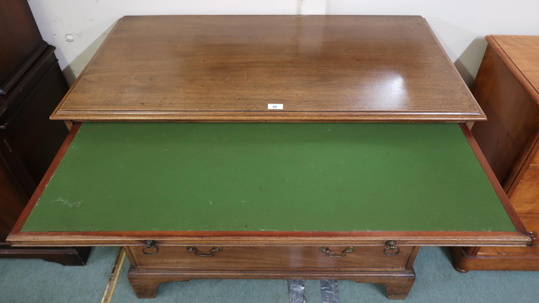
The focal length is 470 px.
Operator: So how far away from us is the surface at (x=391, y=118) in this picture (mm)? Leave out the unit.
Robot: 1121
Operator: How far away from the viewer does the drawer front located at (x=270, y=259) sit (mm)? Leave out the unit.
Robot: 1315
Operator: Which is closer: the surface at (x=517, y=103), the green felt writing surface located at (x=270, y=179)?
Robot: green felt writing surface located at (x=270, y=179)
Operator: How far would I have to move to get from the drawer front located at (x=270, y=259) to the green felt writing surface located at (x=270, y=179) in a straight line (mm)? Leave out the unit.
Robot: 358
